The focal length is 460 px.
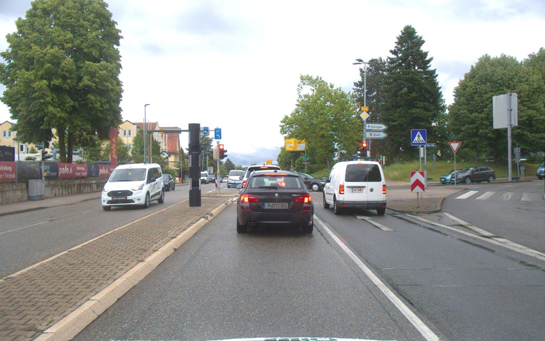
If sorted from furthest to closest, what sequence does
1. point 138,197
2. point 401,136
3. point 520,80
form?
point 401,136, point 520,80, point 138,197

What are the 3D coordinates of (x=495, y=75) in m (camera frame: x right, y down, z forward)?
(27.29, -10.93, 57.22)

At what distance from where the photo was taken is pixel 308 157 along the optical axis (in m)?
70.8

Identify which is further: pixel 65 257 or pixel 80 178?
pixel 80 178

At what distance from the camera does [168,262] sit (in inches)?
300

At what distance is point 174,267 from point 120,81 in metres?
42.6

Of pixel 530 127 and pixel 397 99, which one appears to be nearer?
pixel 530 127

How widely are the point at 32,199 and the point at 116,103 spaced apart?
19824mm

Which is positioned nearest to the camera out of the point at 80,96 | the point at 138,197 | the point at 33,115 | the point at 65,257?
the point at 65,257

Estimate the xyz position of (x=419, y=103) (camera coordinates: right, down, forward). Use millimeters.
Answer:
(19615, -8346, 63014)

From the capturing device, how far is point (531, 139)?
55.3m

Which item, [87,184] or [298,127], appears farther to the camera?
[298,127]

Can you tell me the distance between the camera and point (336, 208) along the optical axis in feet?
52.6

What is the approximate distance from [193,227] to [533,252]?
24.3 ft

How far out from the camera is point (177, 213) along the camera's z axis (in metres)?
14.8

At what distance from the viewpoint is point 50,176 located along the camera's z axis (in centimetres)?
2765

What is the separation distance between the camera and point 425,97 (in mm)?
63678

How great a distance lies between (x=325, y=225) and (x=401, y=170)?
44.7m

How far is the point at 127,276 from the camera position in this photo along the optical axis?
6.15m

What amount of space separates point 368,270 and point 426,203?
43.4 feet

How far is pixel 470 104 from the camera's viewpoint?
64777 mm

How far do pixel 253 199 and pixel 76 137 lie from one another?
1554 inches

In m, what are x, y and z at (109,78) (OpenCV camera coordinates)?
(-15.27, -7.77, 41.81)
